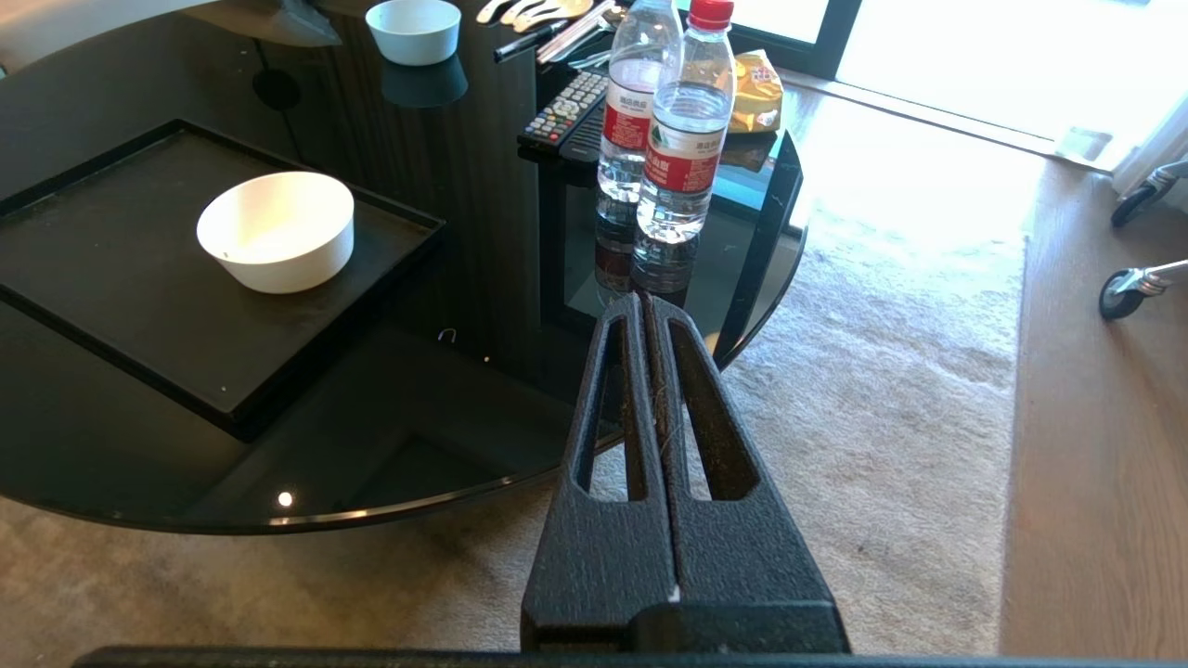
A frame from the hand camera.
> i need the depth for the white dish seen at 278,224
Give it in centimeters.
I'd estimate 52.3 cm.
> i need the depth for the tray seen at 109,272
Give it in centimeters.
I'd estimate 49.7 cm.
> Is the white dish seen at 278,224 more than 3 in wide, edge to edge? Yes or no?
Yes
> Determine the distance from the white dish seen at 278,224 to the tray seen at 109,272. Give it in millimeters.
It comes to 138 mm.
